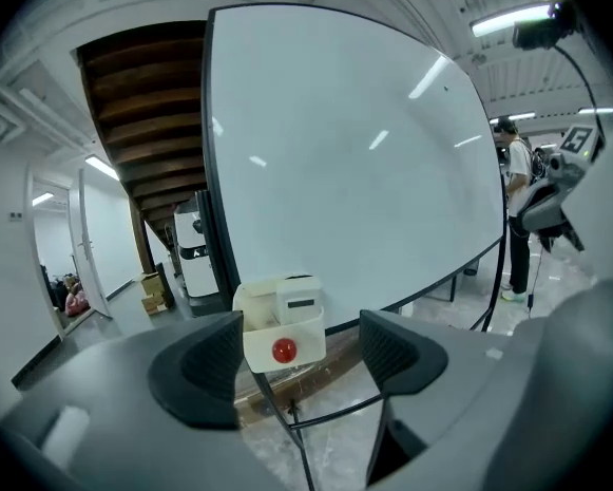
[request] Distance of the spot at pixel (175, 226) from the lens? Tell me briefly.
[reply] 1141 mm or so.
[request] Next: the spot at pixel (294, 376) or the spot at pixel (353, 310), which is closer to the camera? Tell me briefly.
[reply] The spot at pixel (353, 310).
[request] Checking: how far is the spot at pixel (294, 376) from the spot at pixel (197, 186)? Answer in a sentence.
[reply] It's about 2465 mm.
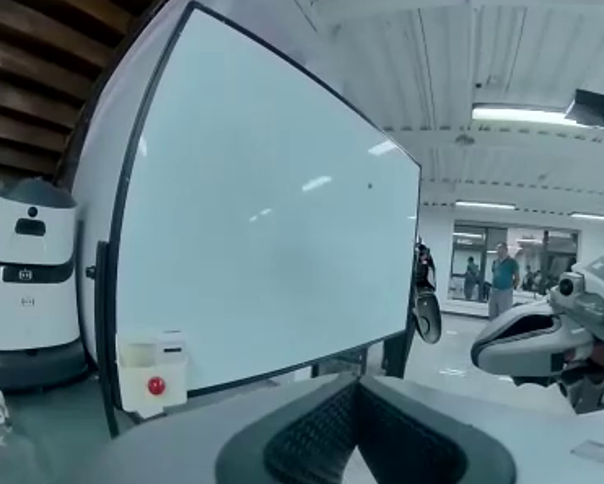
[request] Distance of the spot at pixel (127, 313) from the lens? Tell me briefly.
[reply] 437 mm or so.
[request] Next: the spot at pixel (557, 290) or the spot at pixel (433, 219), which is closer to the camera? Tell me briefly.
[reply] The spot at pixel (557, 290).
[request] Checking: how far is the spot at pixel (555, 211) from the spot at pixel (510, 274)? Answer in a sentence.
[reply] It's about 1782 mm.
